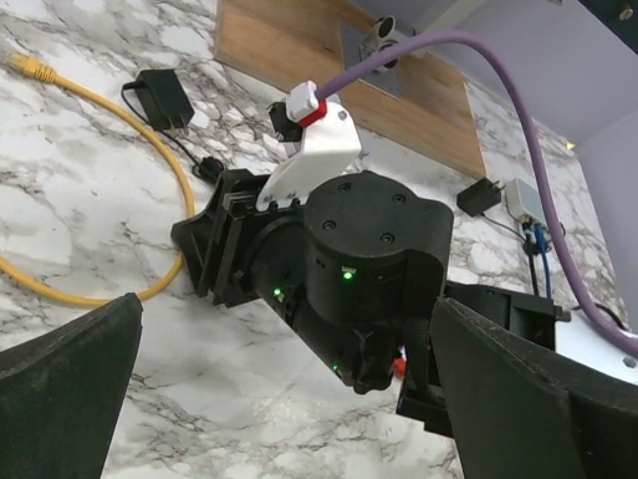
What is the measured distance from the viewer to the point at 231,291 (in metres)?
0.34

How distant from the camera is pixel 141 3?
498 millimetres

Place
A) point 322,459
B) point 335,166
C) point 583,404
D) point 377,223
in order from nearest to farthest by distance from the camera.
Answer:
point 583,404 → point 377,223 → point 335,166 → point 322,459

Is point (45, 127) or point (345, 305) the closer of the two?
point (345, 305)

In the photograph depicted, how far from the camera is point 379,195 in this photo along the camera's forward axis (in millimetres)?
237

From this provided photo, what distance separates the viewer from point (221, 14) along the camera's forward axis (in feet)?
1.79

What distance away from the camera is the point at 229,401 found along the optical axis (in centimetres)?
37.7

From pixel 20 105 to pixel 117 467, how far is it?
0.28 m

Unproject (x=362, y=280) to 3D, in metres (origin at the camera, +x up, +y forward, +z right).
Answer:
(-0.019, 0.223, 0.020)

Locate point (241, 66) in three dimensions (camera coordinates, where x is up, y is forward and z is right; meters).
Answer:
(0.190, 0.537, -0.085)

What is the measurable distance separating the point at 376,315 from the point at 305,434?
8.08 inches

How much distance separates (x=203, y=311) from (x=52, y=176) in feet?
0.52

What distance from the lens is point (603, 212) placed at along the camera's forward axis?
0.99 metres

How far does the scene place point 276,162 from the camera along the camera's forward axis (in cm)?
51.7

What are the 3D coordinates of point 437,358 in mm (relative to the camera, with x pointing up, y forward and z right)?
(-36, 148, 36)

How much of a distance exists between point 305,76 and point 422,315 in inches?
16.45

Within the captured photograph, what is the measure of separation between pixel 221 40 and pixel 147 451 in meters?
0.41

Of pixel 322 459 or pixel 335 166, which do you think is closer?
pixel 335 166

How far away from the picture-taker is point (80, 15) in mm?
447

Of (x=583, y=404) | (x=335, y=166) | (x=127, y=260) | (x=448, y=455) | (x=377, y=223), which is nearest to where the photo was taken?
(x=583, y=404)

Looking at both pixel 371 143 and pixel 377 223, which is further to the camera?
pixel 371 143

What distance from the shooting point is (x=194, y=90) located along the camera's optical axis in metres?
0.49

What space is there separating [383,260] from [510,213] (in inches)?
24.22
